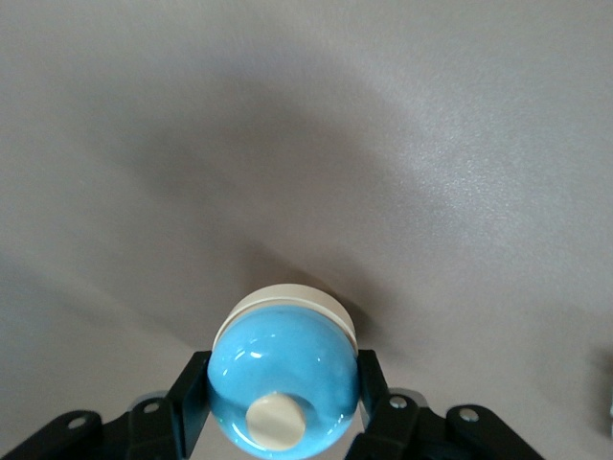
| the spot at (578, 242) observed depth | 14.9cm |
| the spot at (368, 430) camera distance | 9.5cm |
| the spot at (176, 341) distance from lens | 17.8cm |
